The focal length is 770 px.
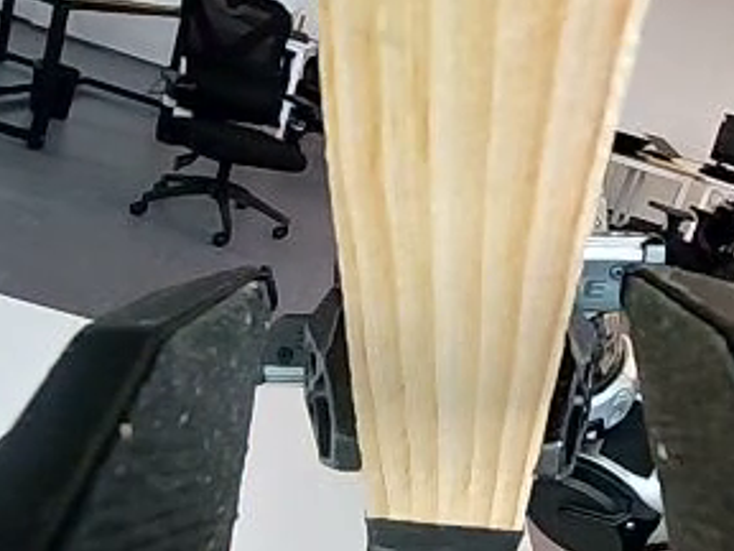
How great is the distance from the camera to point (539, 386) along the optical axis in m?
0.108

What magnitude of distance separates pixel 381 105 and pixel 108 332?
34mm

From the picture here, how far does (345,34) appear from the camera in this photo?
0.241ft

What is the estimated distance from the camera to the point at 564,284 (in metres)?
0.093

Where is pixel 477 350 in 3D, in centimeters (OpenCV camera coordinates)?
(1.5, 1.0, 10.2)

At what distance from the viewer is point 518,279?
0.092 metres

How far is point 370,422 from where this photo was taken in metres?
0.118

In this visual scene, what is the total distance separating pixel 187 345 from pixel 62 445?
0.016 metres

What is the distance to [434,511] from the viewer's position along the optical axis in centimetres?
13.1

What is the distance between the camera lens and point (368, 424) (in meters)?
0.119

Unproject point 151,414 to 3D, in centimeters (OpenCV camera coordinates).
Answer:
(-1.9, 1.2, 7.0)

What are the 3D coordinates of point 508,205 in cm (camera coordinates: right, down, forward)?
(1.6, -0.8, 8.3)

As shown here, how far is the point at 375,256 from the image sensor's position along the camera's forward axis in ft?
0.303

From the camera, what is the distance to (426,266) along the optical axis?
0.092 metres
